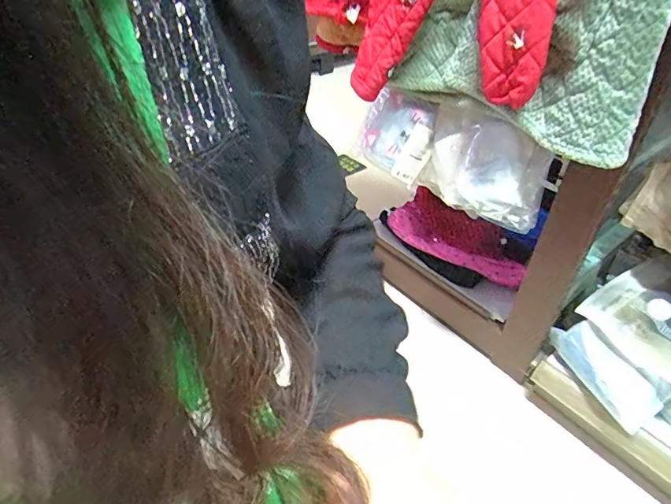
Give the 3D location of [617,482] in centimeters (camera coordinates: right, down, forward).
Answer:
(53.5, 43.8, 86.3)

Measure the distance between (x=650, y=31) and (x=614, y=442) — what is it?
705 mm

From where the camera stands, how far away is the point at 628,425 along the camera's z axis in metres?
0.797

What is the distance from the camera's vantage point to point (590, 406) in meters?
0.854

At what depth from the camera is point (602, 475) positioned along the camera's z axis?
88.0cm

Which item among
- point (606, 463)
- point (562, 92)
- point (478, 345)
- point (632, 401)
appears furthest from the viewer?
point (478, 345)

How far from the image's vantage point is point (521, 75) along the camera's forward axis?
0.593 metres

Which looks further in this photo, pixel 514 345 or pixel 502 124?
pixel 514 345

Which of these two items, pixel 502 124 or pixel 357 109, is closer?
pixel 502 124

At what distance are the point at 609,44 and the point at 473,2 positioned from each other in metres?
0.232

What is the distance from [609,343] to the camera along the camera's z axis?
2.768ft

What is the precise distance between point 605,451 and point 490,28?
796 mm

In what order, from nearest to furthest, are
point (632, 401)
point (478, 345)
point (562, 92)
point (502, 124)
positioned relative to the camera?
1. point (562, 92)
2. point (502, 124)
3. point (632, 401)
4. point (478, 345)

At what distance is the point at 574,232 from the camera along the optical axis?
855mm

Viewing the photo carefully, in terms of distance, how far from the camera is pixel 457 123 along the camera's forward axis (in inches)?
31.58

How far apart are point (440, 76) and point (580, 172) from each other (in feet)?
0.914

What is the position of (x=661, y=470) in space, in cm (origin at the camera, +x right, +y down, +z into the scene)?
(56.4, 37.7, 78.5)

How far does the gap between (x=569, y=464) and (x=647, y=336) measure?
1.012ft

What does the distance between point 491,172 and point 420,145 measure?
17.0 cm

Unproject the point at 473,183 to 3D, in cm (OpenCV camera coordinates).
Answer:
(23.2, -11.6, 76.3)

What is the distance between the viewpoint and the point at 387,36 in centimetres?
72.0

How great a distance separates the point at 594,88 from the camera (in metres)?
0.574

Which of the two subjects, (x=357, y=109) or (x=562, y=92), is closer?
(x=562, y=92)
